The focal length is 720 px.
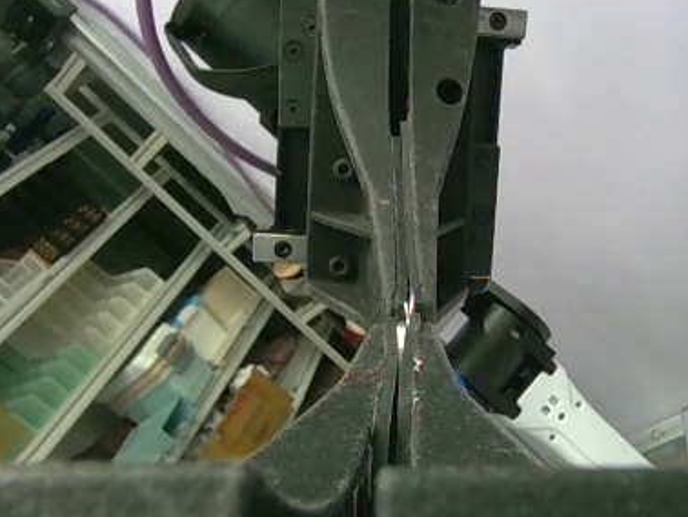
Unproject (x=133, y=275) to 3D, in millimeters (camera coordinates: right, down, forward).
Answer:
(-743, 61, 2671)

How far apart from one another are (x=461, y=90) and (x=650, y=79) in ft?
1.837

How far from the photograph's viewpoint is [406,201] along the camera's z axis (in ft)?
0.586

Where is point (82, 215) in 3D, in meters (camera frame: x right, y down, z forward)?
(-0.903, -0.151, 2.621)

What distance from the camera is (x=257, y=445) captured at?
2.452 metres

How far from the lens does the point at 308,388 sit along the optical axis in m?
2.893

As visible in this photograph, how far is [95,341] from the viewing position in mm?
2405

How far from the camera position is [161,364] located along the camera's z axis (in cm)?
236.6

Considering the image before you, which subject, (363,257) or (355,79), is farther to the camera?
(363,257)

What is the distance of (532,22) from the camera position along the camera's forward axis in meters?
0.682

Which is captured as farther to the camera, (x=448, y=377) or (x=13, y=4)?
(x=13, y=4)

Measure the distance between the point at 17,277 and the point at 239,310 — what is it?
0.768 m

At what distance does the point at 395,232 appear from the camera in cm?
17.2

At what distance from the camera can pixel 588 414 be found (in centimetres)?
57.2

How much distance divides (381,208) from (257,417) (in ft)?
7.938

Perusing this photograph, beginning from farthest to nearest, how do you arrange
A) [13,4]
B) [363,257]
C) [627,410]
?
[627,410] → [13,4] → [363,257]

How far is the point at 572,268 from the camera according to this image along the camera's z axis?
822 mm

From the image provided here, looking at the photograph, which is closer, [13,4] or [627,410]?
[13,4]

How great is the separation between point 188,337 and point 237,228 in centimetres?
50.2

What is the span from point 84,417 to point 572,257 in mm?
1904

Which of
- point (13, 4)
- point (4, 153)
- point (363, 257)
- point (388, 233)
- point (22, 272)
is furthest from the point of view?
point (4, 153)

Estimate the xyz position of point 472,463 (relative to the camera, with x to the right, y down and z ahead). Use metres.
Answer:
(0.014, 0.022, 0.077)

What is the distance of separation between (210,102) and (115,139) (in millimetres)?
2063
